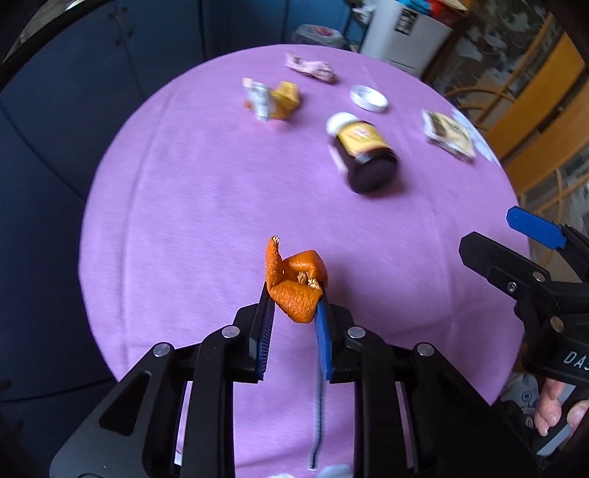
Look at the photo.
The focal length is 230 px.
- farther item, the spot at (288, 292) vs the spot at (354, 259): the spot at (354, 259)
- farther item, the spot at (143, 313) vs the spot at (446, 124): the spot at (446, 124)
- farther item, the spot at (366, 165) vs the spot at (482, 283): the spot at (482, 283)
